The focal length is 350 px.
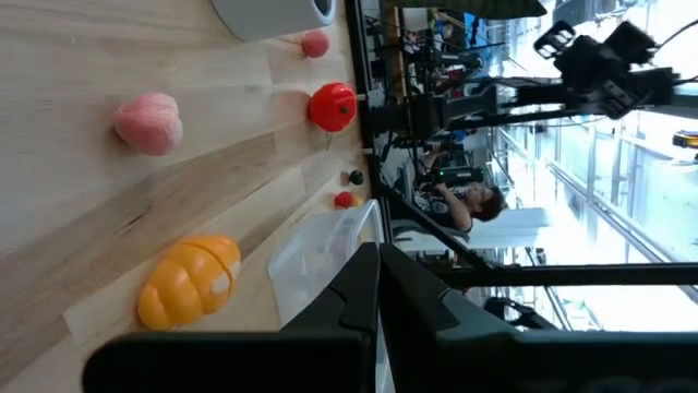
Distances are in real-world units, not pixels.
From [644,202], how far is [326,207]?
3.67 metres

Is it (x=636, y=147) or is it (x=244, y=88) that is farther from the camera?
(x=636, y=147)

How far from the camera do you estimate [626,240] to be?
10.495ft

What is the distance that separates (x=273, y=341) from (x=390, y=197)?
2.433 feet

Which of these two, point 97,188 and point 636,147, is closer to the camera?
point 97,188

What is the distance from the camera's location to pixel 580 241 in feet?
11.80

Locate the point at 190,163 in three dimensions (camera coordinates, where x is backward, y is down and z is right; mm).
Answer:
(-228, -24, -104)

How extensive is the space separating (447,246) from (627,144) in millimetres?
3472

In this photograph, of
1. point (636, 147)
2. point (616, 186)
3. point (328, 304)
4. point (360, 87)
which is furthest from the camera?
point (616, 186)

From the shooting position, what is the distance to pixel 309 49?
43.5 centimetres

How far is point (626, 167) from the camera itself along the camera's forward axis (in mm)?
3258

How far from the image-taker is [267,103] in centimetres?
33.8

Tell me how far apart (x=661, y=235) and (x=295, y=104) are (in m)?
3.63

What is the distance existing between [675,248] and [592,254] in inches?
31.90

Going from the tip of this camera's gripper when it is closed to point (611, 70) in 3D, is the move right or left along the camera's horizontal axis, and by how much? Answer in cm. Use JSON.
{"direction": "right", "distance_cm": 38.2}

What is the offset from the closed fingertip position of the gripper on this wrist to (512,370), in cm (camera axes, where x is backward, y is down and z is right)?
(7.2, -0.1, 0.7)

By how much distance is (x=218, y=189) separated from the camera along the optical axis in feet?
0.84

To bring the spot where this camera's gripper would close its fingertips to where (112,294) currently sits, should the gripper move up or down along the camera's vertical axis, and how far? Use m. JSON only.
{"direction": "down", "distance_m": 0.027}

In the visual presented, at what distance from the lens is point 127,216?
18.0cm

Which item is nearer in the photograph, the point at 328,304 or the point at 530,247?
the point at 328,304

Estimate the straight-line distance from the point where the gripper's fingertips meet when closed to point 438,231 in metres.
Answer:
0.67

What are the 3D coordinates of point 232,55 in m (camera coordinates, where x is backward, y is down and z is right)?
(-0.286, -0.117, -0.096)

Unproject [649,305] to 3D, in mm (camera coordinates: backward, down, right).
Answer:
(-3074, 927, 2624)

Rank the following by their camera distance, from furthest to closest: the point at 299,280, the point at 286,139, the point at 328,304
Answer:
the point at 286,139, the point at 299,280, the point at 328,304

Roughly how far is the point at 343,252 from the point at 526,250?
3.99 meters

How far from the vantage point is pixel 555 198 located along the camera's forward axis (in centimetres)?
378.1

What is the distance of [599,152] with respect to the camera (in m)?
3.48
